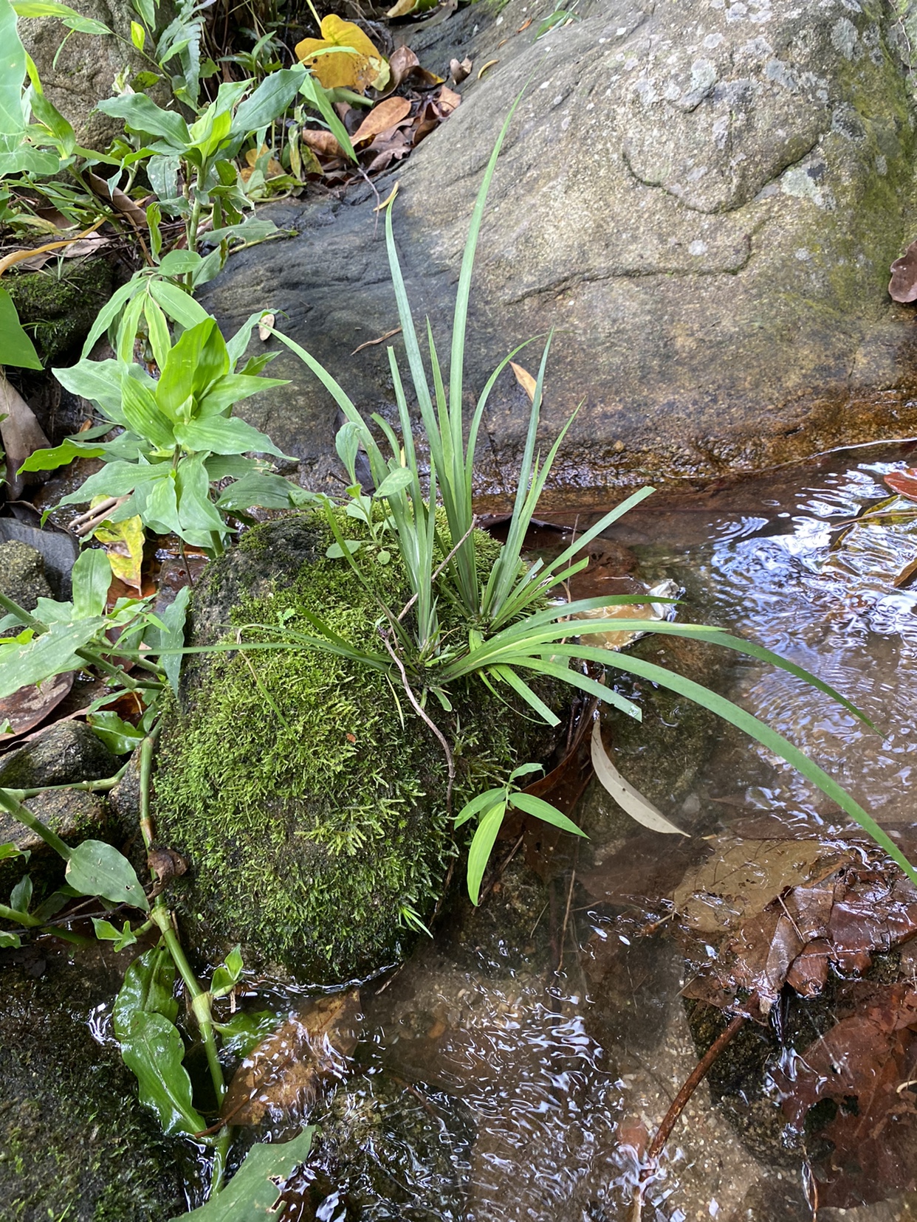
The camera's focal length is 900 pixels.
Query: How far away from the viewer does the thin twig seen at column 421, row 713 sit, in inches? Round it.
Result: around 15 in
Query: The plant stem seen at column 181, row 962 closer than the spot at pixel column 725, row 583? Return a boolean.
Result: true
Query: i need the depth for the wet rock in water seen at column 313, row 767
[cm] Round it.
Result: around 39 cm
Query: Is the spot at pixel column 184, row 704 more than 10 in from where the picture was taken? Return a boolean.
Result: true
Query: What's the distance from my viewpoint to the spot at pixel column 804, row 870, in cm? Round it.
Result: around 38 cm
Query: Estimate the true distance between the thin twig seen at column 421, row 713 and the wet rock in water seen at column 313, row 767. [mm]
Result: around 52 mm
